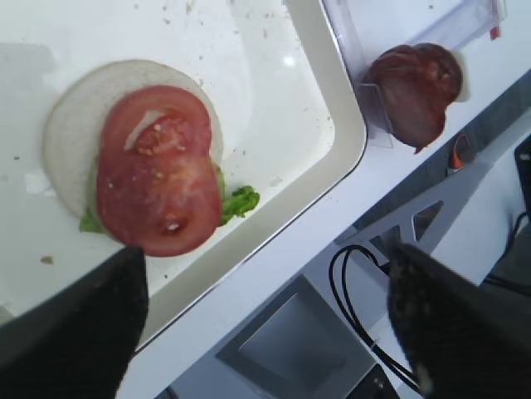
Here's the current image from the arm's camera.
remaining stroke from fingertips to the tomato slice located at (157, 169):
0.101 metres
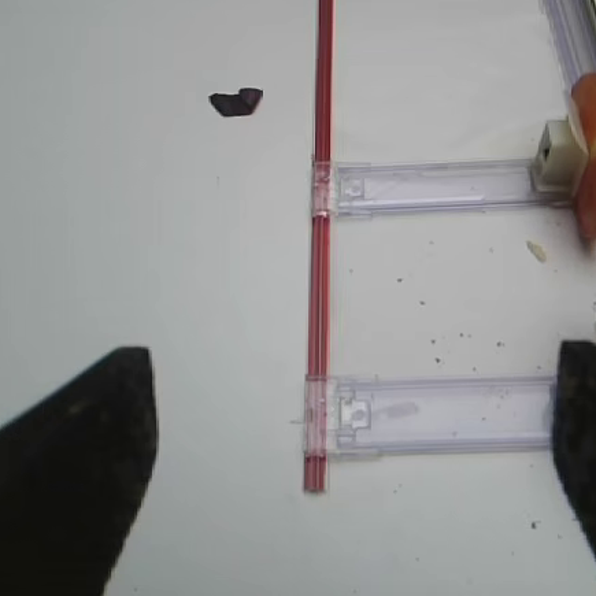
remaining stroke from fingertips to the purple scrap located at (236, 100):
0.357 metres
